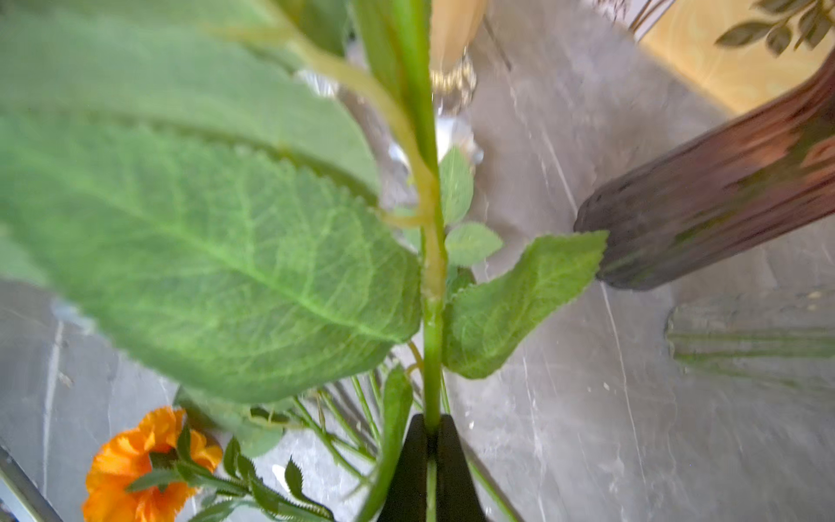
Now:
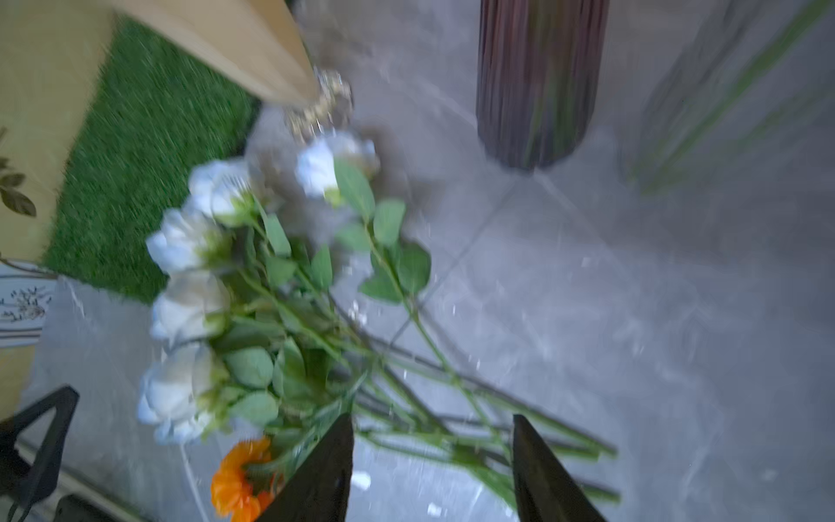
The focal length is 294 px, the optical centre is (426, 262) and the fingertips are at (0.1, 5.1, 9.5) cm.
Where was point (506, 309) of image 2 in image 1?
[521, 386]
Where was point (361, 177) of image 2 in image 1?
[468, 183]
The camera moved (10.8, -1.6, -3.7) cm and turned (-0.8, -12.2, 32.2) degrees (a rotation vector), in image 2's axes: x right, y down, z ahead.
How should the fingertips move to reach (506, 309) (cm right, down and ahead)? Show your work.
Same point in image 1: (521, 386)
Lens distortion: small
Without the rotation = (521, 386) rotated by (0.8, 12.2, -32.2) degrees = (652, 300)
Parallax in x = 652 - 506 = 146 px
Pixels from centre = 652 - 426 = 226 px
Depth = (focal length * move right - pixels from centre * move ahead) / parallax = (294 * 10.8 - 226 * (-3.7)) / 146 = (3175.2 - (-836.2)) / 146 = 4011.4 / 146 = 27.5 cm
Right of the camera ≈ 7.5 cm
Down from the camera ≈ 4.1 cm
Offset = (right, down, depth) - fingertips = (7.5, 4.1, 27.5) - (0.1, 5.1, 9.5) = (7.4, -1.0, 18.0) cm
Is that point where the fingertips would close? no
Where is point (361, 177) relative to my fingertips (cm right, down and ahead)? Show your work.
Same point in image 1: (468, 183)
Lens distortion: small
Without the rotation = (468, 183) rotated by (0.8, 12.2, -32.2) degrees = (479, 148)
Parallax in x = 479 - 361 = 118 px
Pixels from centre = 479 - 426 = 53 px
Depth = (focal length * move right - pixels from centre * move ahead) / parallax = (294 * 10.8 - 53 * (-3.7)) / 118 = (3175.2 - (-196.1)) / 118 = 3371.3 / 118 = 28.6 cm
Right of the camera ≈ -6.3 cm
Down from the camera ≈ -7.8 cm
Offset = (right, down, depth) - fingertips = (-6.3, -7.8, 28.6) - (0.1, 5.1, 9.5) = (-6.4, -12.9, 19.1) cm
Is that point where the fingertips would close? no
